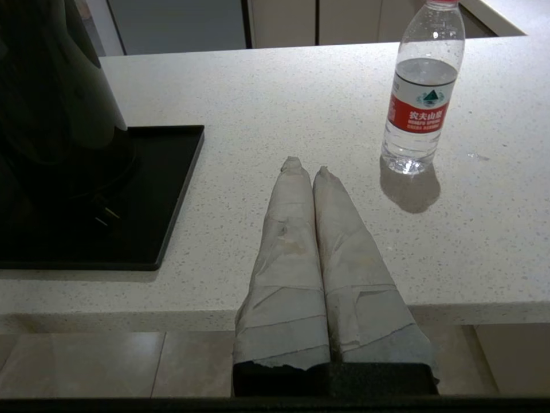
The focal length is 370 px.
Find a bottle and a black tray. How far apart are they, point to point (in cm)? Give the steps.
Bottle: at (431, 45), depth ≈ 33.7 cm
Black tray: at (9, 237), depth ≈ 39.6 cm
Offset in the image plane ≈ 47.1 cm
Depth offset = 39.6 − 33.7 = 5.9 cm
Straight-line distance = √(offset in the image plane² + depth offset²) = √(47.1² + 5.9²) = 47.5 cm
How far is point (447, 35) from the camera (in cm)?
33.0
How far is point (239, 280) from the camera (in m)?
0.346
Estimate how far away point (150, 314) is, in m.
0.331
